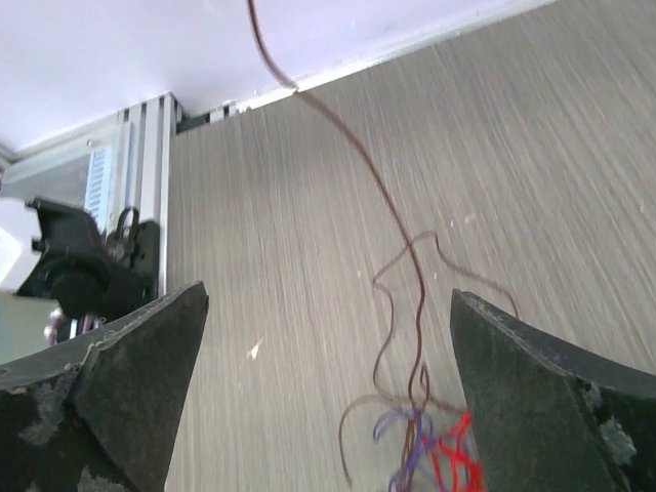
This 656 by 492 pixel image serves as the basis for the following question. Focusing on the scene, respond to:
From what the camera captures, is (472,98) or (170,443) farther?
(472,98)

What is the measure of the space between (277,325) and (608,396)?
38.9cm

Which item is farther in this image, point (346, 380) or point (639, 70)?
point (639, 70)

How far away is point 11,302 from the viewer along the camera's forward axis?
0.56 m

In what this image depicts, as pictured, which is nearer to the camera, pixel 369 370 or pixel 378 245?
pixel 369 370

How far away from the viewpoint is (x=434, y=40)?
55.1cm

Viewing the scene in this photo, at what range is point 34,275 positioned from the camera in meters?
0.37

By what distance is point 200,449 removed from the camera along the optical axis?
40.8 centimetres

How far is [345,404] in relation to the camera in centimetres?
38.6

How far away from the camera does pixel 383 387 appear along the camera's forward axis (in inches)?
15.04

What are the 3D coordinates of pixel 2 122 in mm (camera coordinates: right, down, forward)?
(-469, -178, 641)

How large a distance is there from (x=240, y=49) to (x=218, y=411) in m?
0.45

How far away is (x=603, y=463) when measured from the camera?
6.5cm

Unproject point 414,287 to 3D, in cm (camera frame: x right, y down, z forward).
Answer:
(8.1, 3.9, 41.1)

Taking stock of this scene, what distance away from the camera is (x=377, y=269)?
16.95 inches

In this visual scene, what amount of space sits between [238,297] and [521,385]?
0.40 metres

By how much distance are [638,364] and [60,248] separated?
0.47 meters

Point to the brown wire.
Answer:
(416, 309)
